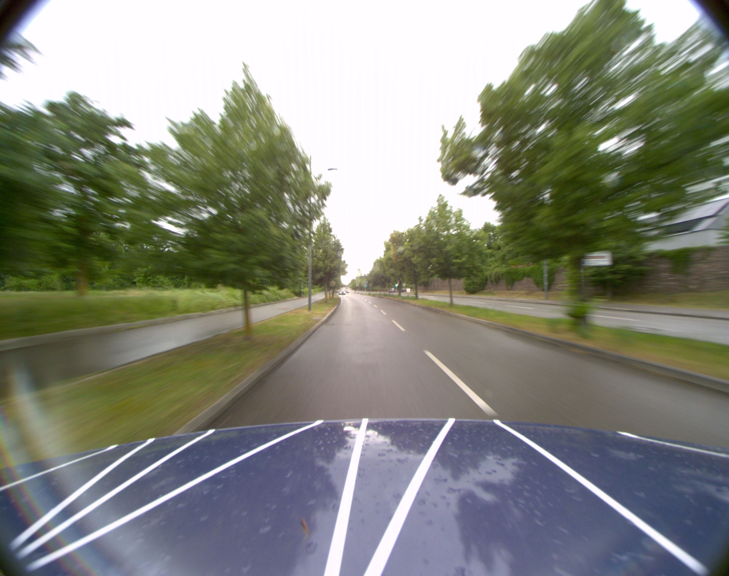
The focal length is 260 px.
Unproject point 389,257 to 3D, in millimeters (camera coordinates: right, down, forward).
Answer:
(2770, -3851, 29418)

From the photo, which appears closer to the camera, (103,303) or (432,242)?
(103,303)

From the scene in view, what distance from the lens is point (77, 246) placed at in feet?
32.8

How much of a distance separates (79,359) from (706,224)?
4770cm

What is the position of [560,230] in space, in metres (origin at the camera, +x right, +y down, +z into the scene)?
(4.74, -1.46, 6.22)

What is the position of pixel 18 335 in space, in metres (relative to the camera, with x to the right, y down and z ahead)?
(-8.75, 1.12, 6.46)

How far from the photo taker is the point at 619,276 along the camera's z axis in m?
18.3

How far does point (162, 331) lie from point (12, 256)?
4069mm

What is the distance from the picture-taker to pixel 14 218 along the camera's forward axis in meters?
5.98

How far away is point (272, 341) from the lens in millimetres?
7843

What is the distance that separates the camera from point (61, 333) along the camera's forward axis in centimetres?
720

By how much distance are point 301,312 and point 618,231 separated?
49.0ft

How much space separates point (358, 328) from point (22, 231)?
958 centimetres

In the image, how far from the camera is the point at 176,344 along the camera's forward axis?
717cm

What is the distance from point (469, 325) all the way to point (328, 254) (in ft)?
58.0

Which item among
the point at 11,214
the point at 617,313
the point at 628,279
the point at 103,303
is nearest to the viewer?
the point at 11,214

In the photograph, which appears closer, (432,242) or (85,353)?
(85,353)

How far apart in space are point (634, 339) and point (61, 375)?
1253cm

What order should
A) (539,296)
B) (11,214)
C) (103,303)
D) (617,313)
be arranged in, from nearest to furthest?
(11,214) < (103,303) < (617,313) < (539,296)

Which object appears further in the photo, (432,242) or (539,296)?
(539,296)

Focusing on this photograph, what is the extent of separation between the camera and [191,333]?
8.87 meters

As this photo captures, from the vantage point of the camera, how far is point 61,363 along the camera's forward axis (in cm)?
532

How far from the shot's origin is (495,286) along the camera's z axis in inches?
1470
